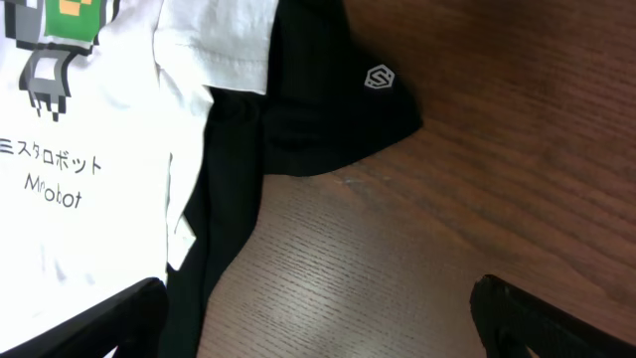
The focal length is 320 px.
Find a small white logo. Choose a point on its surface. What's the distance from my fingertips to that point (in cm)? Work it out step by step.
Where the fingertips would meet: at (317, 293), depth ~ 9.5 cm
Small white logo: at (381, 76), depth ~ 20.6 cm
Forward = object depth - fingertip depth = 20.6 - 9.5 = 11.1 cm
Right of the fingertips ~ 3.9 cm
Down from the fingertips ~ -10.0 cm
Distance = sqrt(forward**2 + right**2 + down**2) = sqrt(11.1**2 + 3.9**2 + (-10.0)**2) = 15.4 cm
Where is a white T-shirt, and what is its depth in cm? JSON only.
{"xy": [106, 100], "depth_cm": 21.8}
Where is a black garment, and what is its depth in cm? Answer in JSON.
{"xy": [299, 132], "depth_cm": 21.1}
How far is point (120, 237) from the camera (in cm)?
24.0
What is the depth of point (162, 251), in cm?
24.0
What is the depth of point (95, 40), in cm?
21.4
